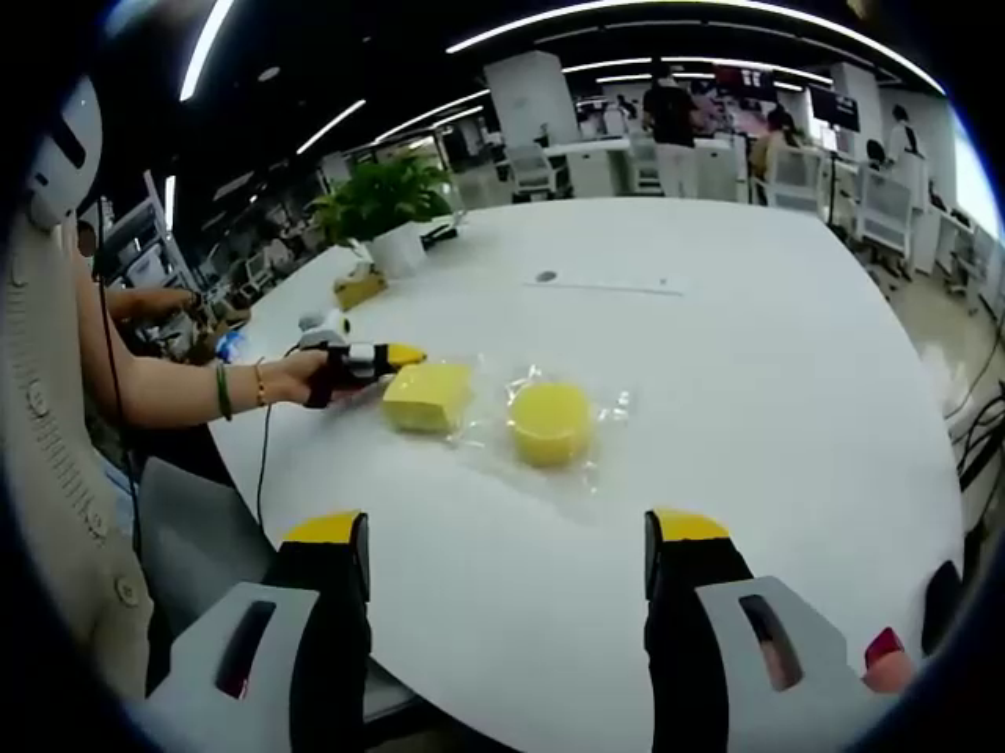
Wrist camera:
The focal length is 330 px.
- If a cord tied at the lens exactly reached the soft yellow silicone block at (427, 396), would it be too short for the potted plant at (371, 210)?
A) no
B) yes
- B
- Tearing strips off a print of this image starting at its top, which of the soft yellow silicone block at (427, 396) or the potted plant at (371, 210) is torn away first?
A) the soft yellow silicone block
B) the potted plant
- B
- If the robot collected items in top-down order as shown in the photo, which of the potted plant at (371, 210) or the soft yellow silicone block at (427, 396) would be collected later?
A) the soft yellow silicone block
B) the potted plant
- A
